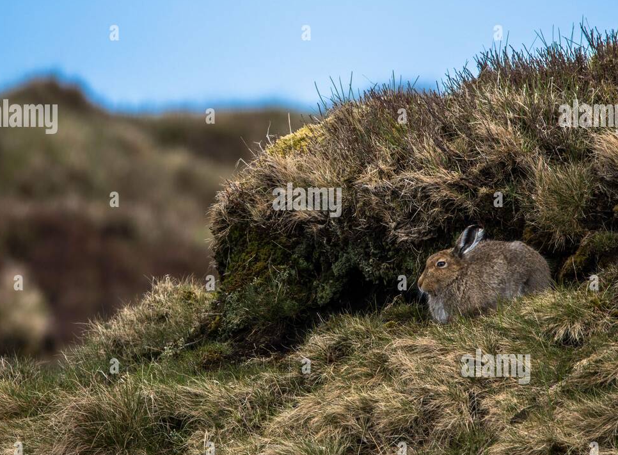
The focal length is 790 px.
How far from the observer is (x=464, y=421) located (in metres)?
6.63

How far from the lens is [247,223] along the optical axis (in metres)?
10.4

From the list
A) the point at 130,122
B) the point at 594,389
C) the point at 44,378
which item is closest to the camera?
the point at 594,389

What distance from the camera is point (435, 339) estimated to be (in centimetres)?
766

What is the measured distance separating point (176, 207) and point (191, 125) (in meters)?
12.2

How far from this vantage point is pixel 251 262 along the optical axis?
10.1m

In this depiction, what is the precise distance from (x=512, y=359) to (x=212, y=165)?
37138 millimetres

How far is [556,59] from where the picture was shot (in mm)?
10930

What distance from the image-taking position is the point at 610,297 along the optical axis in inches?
290

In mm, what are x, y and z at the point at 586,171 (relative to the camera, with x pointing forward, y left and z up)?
(8306, -2908, 587)

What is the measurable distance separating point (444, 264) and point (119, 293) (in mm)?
22067

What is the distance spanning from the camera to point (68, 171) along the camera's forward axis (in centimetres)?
3533

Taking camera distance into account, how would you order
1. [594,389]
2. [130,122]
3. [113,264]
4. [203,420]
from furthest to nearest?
[130,122] > [113,264] > [203,420] > [594,389]

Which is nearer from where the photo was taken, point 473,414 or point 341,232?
point 473,414

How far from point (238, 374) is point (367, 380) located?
1746 millimetres

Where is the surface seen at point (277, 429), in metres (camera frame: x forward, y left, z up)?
(7.47, 0.30, -1.90)

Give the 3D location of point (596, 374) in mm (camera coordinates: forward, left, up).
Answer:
(6564, -2385, -1218)

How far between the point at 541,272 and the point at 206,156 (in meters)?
38.3

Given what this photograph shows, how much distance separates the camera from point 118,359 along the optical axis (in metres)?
10.7

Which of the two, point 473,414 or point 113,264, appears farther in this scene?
point 113,264

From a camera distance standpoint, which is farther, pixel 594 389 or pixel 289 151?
pixel 289 151

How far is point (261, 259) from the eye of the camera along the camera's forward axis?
9.99 m

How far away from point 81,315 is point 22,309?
214 centimetres
